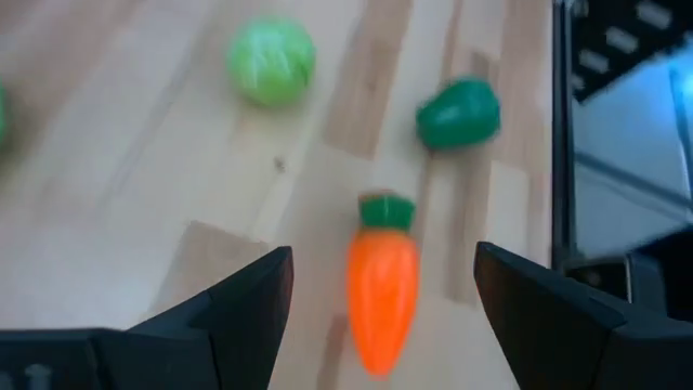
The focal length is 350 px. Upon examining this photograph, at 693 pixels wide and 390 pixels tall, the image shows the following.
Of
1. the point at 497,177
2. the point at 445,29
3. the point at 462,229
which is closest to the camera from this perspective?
the point at 462,229

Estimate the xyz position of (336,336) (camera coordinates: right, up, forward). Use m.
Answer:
(-0.008, -0.076, 0.193)

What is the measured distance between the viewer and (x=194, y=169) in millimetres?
203

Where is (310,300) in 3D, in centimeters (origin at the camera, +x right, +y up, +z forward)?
(-2.2, -5.7, 19.5)

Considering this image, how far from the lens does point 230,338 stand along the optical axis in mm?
65

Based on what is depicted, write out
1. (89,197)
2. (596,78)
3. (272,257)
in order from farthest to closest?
(596,78), (89,197), (272,257)

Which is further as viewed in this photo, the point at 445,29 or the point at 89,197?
the point at 445,29

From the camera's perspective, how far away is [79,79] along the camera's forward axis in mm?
202

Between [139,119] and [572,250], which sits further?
[572,250]

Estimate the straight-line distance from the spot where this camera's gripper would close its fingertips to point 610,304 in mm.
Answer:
59

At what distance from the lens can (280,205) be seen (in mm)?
210

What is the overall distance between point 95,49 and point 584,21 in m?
0.578

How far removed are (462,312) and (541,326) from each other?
0.504ft

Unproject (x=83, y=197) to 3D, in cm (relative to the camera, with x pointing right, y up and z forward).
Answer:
(-13.9, 0.0, 18.2)

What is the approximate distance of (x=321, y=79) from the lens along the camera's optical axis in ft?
0.820

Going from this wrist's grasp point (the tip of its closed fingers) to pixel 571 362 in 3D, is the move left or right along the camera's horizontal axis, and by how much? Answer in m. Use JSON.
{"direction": "right", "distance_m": 0.032}

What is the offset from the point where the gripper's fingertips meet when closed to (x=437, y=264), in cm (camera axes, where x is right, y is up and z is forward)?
(4.6, -2.4, 11.5)

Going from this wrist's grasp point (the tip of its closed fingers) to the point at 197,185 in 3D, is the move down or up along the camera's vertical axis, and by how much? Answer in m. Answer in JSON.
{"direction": "up", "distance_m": 0.026}

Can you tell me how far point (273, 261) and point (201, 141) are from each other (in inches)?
5.74

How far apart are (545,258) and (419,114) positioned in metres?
0.137

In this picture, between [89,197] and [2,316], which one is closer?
[2,316]

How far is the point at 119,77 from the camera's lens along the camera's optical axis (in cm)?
20.9

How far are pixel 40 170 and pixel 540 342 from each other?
233mm

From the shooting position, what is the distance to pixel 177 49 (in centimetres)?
22.7

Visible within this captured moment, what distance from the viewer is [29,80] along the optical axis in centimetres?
19.4

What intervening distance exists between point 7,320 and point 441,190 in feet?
0.797

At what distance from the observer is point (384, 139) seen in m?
0.247
